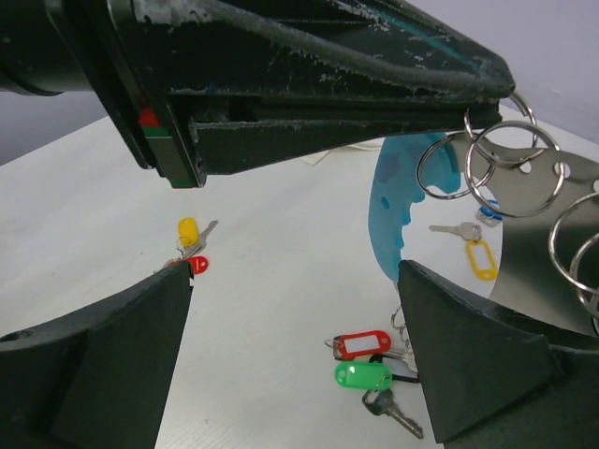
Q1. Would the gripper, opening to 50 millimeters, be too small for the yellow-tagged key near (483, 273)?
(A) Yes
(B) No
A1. B

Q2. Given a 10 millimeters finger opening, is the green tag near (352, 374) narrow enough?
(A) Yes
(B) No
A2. B

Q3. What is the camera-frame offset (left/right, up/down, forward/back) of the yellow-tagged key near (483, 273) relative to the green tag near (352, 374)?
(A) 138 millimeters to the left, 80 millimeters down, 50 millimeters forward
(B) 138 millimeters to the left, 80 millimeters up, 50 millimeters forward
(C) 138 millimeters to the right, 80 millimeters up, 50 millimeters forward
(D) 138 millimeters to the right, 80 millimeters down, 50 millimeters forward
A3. C

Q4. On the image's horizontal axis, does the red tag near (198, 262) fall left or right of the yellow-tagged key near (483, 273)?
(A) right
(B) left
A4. B

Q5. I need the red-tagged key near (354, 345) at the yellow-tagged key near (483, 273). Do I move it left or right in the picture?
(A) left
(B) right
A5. B

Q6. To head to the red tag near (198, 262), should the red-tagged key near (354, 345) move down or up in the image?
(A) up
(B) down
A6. A

